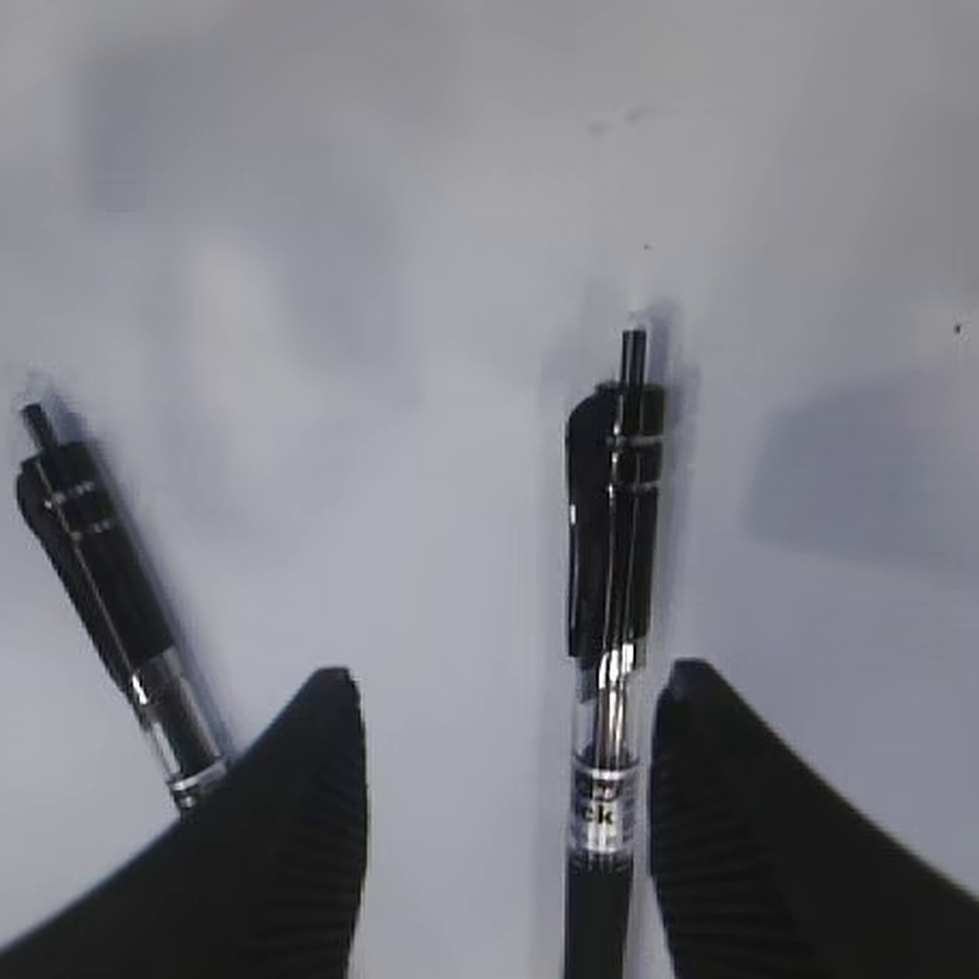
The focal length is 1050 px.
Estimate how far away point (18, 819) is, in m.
0.223
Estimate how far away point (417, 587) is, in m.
0.192
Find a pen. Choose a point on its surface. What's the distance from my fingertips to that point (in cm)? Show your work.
Where the fingertips would meet: at (500, 695), depth: about 12.1 cm
Pen: at (69, 509), depth: about 19.3 cm
Forward = object depth - fingertip depth = 19.3 - 12.1 = 7.2 cm
Right of the fingertips: about -7.9 cm
Down from the fingertips: about -1.9 cm
Straight-line distance = sqrt(forward^2 + right^2 + down^2) = sqrt(7.2^2 + (-7.9)^2 + (-1.9)^2) = 10.9 cm
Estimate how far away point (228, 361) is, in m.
0.190
